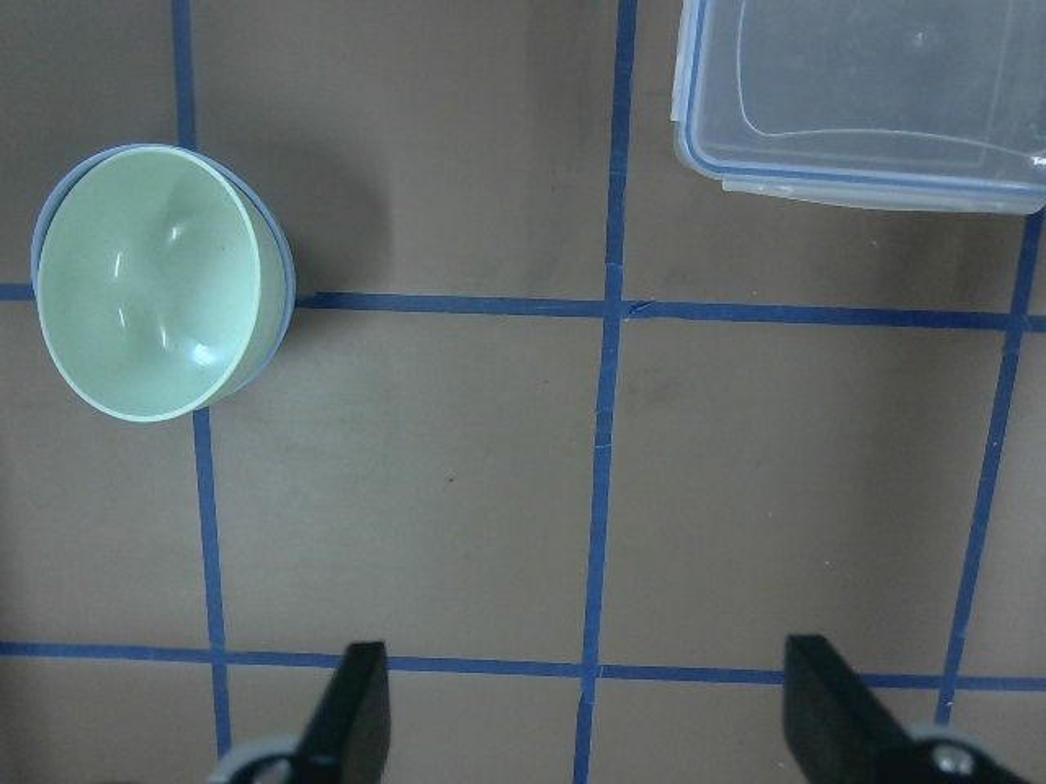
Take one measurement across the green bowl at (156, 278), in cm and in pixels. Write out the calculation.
Real span: about 13.2 cm
Opposite edges: (38, 310), (288, 247)
Apparent span = sqrt((288 - 38)^2 + (310 - 247)^2) = 258 px
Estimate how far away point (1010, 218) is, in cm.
42.6
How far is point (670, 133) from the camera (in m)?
0.418
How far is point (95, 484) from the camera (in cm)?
47.1
